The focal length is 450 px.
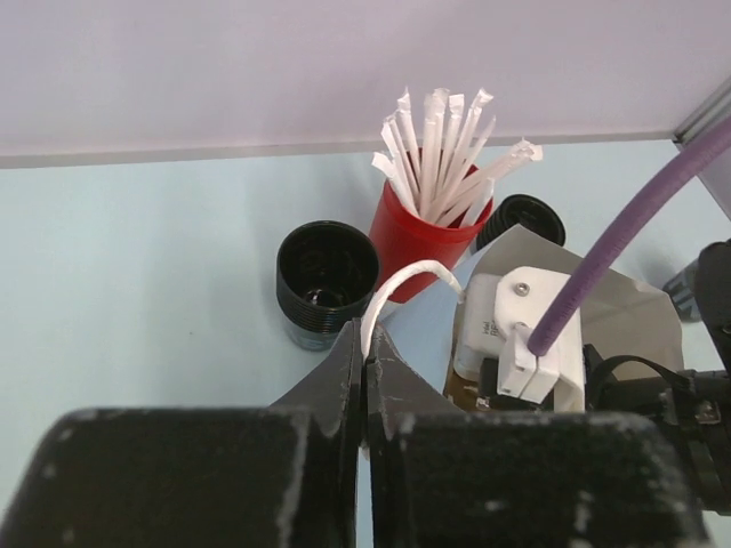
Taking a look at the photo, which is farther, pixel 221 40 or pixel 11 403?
pixel 221 40

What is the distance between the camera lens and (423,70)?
0.581m

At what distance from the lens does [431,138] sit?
444 mm

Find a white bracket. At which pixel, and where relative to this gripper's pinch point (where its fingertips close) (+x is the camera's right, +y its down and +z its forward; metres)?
(509,337), offset (0.053, 0.004, 0.013)

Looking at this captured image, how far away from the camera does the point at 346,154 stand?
2.082 ft

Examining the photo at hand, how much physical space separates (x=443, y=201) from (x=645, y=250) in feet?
1.284

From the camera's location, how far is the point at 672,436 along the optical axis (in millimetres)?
184

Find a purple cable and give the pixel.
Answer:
(617, 252)

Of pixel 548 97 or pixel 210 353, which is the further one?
pixel 548 97

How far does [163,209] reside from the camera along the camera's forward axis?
53.1cm

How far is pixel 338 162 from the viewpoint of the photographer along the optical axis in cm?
62.4

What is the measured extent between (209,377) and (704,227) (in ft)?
2.538

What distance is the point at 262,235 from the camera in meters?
0.541

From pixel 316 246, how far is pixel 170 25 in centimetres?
27.4

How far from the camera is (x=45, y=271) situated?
46.5 centimetres

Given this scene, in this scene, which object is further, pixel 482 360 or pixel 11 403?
pixel 11 403

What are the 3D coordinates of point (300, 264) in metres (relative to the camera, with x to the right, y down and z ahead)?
(-0.066, -0.013, 0.430)

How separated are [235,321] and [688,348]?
580mm

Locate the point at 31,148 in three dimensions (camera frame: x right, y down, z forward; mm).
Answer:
(-404, -154, 528)
